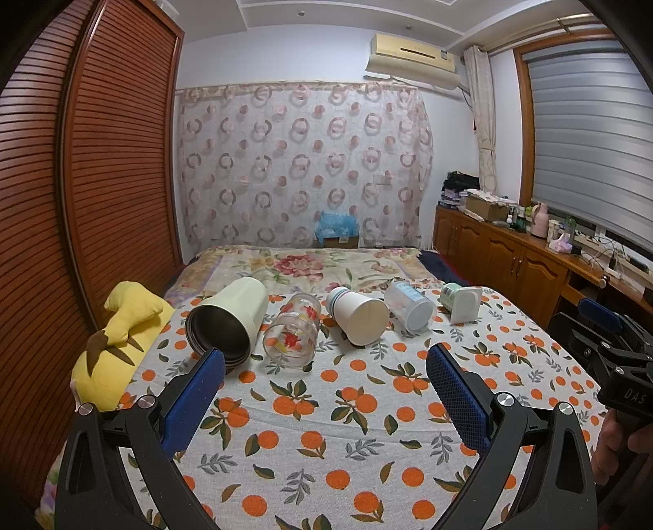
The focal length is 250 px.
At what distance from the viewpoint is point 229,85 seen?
1.603 metres

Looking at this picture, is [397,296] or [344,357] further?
[397,296]

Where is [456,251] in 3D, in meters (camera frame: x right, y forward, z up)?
(1.136, 1.964, 0.226)

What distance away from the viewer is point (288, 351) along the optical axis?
0.324 m

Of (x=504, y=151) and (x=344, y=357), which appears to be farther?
(x=504, y=151)

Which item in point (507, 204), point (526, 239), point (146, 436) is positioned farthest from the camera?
point (507, 204)

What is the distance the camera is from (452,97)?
179.0 cm

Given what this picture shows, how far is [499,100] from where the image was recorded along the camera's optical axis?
55.92 inches

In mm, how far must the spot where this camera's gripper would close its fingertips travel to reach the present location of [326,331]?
250

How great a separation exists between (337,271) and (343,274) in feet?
0.150

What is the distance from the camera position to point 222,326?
0.332m

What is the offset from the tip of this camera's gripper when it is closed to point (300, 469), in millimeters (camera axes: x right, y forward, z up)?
(-22, 45, -137)

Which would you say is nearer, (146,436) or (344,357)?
(146,436)

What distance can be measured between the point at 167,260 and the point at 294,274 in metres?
0.677

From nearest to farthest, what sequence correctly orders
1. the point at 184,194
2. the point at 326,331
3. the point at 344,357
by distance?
the point at 344,357 < the point at 326,331 < the point at 184,194

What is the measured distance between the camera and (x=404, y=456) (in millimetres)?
185

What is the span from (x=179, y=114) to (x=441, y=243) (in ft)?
9.088

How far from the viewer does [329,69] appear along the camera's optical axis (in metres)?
1.655

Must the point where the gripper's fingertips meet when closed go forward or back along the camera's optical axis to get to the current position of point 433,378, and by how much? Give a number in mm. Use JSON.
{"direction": "back", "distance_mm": 29}

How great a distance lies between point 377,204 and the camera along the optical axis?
2179mm

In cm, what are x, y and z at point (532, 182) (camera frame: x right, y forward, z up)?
(168.1, 141.4, 77.4)

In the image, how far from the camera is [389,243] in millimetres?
2303

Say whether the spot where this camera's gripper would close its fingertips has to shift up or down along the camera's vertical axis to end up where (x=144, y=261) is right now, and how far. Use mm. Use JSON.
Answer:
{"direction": "up", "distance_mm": 106}

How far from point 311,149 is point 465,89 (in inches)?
68.37

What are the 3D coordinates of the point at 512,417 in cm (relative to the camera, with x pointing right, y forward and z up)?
(5.8, 5.2, -4.3)

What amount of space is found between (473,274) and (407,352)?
1737 millimetres

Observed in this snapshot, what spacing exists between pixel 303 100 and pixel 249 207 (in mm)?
1072
